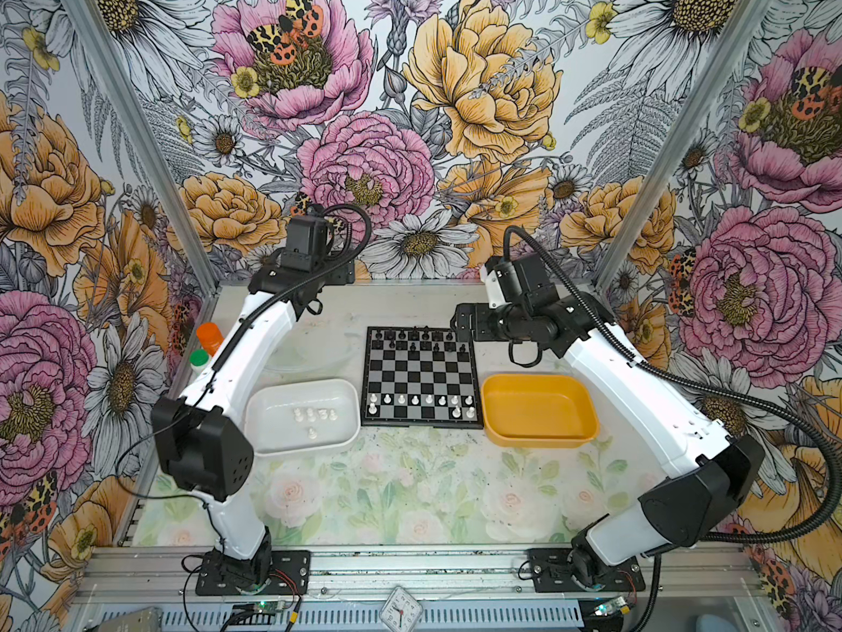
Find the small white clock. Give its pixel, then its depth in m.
(400, 612), 0.695 m
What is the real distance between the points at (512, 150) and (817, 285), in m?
0.618
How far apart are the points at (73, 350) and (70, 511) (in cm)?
28.5
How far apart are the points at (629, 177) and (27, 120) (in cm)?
124.0
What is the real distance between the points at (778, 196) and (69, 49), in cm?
128.1
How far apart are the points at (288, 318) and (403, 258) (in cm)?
70.5
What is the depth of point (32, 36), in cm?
65.7
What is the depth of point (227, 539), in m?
0.598
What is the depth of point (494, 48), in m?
0.825
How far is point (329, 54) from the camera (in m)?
0.827
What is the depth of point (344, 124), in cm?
93.3
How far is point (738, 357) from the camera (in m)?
0.797
